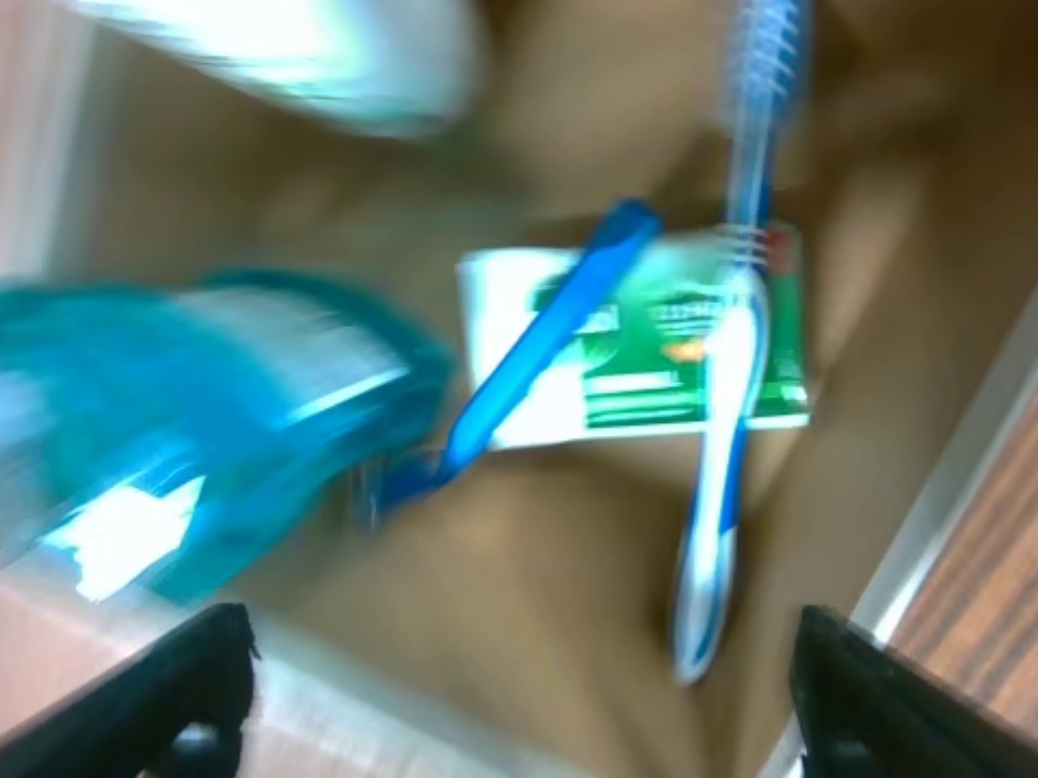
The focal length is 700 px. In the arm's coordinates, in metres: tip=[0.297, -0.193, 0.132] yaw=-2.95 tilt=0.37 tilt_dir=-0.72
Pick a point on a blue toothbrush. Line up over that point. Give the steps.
Blue toothbrush: at (768, 33)
Spot straight below the gripper: (613, 443)
Offset right in the picture ≈ 0.037 m
Offset up in the picture ≈ 0.109 m
Picture right, in the arm's axes = (cos(yaw), sin(yaw)) = (cos(-2.95), sin(-2.95)) = (-0.982, -0.190)
Picture up, in the arm's axes = (-sin(yaw), cos(yaw)) = (0.190, -0.982)
Move = offset right * picture right + offset up * picture up = 0.037 * (-0.982, -0.190) + 0.109 * (0.190, -0.982) = (-0.016, -0.114) m
Target = tip + move = (0.297, -0.193) + (-0.016, -0.114) = (0.281, -0.307) m
Length of the move = sqrt((-0.016)^2 + (-0.114)^2) = 0.115 m
Lined up before the move (within 0.02 m)? 0.115 >= 0.02, so no
